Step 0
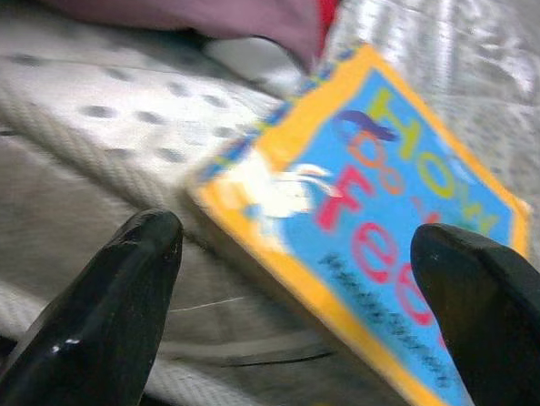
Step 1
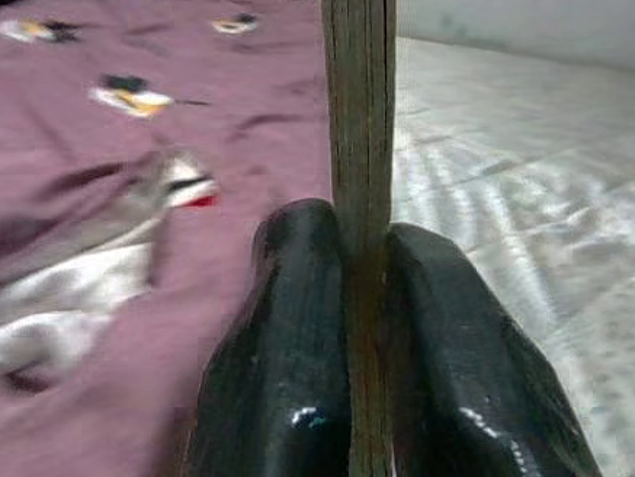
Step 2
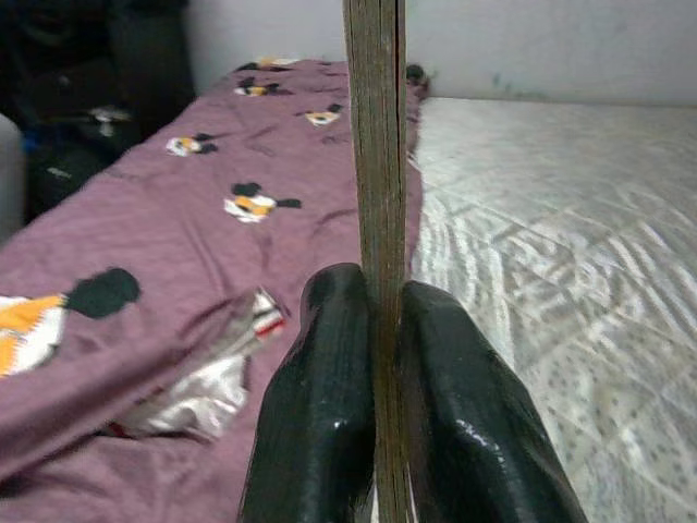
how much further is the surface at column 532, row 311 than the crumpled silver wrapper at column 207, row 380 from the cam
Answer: approximately 155 millimetres
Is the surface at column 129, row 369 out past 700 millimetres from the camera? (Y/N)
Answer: N
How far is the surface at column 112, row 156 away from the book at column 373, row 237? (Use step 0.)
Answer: approximately 99 millimetres
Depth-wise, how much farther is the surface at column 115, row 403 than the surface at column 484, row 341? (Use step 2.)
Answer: approximately 297 millimetres
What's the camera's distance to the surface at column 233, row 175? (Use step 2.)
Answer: approximately 829 millimetres
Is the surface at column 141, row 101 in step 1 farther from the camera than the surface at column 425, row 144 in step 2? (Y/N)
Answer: N
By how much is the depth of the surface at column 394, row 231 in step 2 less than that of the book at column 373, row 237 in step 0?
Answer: 52 millimetres
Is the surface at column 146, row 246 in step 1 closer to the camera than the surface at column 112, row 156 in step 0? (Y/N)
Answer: N
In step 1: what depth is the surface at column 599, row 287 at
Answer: approximately 464 millimetres
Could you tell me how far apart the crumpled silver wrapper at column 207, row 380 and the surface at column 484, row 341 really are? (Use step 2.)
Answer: approximately 363 millimetres
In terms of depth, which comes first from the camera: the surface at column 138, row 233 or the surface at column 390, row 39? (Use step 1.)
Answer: the surface at column 390, row 39
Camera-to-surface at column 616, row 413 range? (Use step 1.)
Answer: approximately 339 millimetres
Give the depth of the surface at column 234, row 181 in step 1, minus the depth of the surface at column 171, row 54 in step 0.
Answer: 205 millimetres
